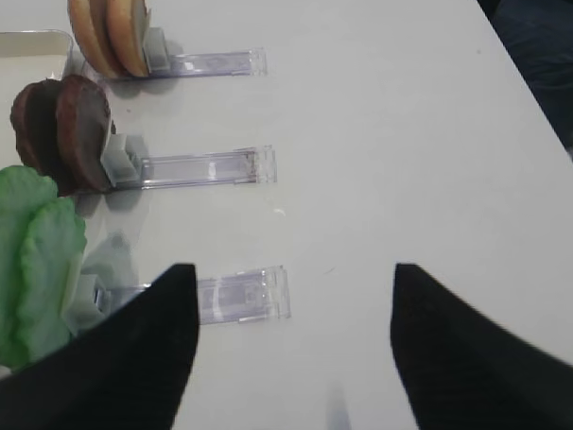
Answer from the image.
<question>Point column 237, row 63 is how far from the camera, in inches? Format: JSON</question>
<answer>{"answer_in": 18.8}</answer>
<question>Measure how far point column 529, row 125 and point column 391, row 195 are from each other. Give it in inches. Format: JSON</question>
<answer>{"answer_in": 6.6}</answer>
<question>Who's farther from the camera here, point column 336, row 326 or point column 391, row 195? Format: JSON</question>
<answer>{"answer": "point column 391, row 195"}</answer>
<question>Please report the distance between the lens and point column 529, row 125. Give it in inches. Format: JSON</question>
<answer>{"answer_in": 17.1}</answer>
